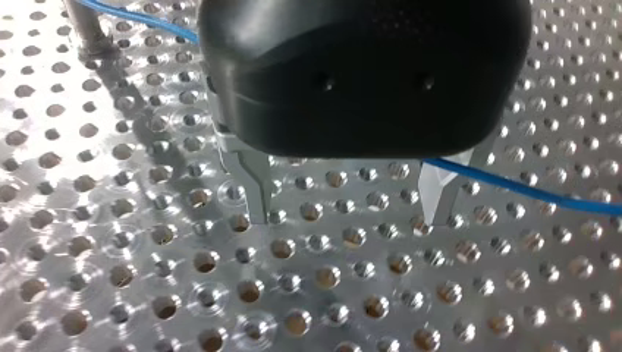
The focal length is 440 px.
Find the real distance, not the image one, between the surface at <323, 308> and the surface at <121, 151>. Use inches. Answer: Approximately 4.2 in
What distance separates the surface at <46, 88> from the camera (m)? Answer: Approximately 0.204 m
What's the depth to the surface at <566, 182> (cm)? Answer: Approximately 20.0 cm
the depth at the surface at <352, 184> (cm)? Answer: Approximately 18.9 cm
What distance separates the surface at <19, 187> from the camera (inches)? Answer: Approximately 6.9 in
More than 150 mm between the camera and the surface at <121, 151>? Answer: Yes
